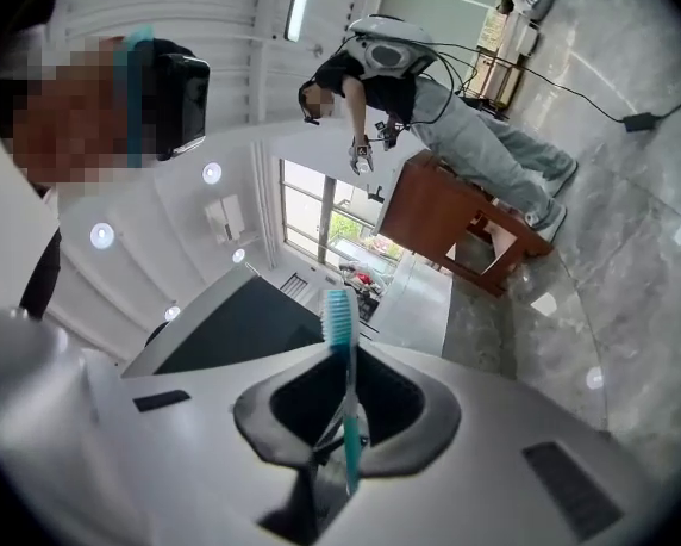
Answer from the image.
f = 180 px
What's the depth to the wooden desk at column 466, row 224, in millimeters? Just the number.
639
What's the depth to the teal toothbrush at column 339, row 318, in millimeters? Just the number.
103
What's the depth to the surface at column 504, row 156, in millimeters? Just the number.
474
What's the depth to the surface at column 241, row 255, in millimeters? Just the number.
6344
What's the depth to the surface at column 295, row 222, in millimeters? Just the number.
6261
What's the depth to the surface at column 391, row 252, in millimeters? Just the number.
4867
